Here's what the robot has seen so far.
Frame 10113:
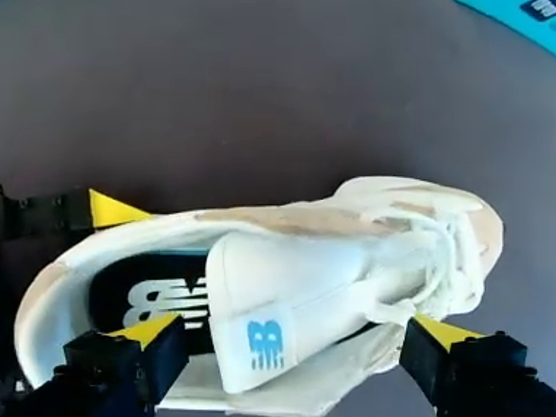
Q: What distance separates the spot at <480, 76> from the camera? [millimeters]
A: 245
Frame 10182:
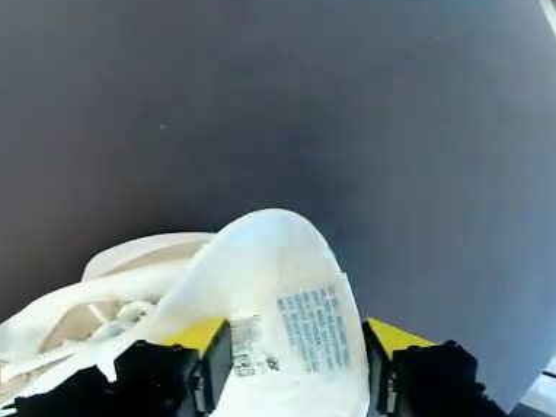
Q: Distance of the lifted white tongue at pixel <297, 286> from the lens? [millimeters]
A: 114
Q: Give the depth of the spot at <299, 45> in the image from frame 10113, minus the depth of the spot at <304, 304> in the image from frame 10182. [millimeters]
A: 95
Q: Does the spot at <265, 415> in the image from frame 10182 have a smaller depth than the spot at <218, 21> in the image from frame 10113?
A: Yes
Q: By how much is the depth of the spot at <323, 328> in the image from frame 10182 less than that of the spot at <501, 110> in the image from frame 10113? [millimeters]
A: 141
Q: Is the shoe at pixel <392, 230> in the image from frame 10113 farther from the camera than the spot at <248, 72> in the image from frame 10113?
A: No
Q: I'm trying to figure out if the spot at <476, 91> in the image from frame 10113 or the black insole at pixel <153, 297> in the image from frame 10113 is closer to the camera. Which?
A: black insole at pixel <153, 297> in the image from frame 10113
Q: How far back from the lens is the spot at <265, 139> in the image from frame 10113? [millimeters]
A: 204
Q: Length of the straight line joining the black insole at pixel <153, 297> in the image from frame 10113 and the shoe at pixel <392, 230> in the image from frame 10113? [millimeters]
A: 124
